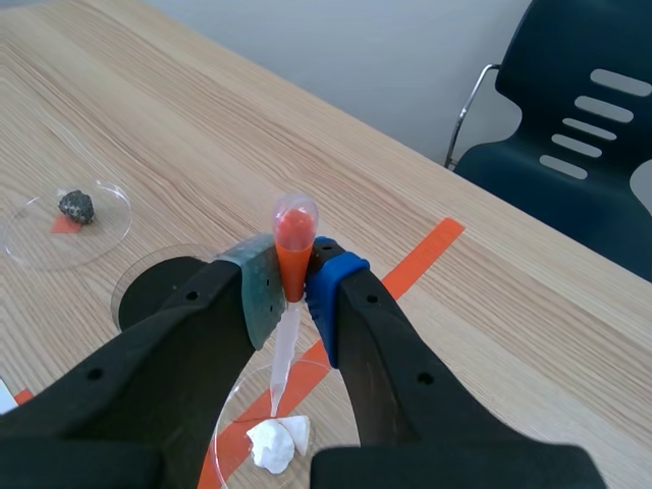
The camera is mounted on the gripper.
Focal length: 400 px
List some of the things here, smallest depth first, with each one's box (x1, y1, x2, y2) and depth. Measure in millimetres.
white rock: [247, 420, 294, 475], 214 mm
white rock: [276, 416, 311, 455], 222 mm
clear petri dish: [210, 360, 359, 489], 240 mm
black disc: [118, 257, 206, 331], 279 mm
clear petri dish: [111, 243, 219, 330], 289 mm
clear petri dish: [3, 180, 132, 270], 301 mm
dark gray rock: [58, 189, 95, 225], 304 mm
dark blue chair: [445, 0, 652, 281], 760 mm

